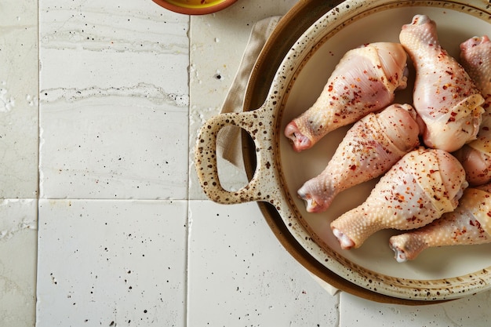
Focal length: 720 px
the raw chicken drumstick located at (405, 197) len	13.0 centimeters
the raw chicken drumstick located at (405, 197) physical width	5.8 centimeters
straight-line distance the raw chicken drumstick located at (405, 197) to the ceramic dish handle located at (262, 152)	13.6 centimeters
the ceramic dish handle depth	65.3 centimeters
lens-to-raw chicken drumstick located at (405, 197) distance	65.5 centimeters
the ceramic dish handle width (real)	8.5 centimeters
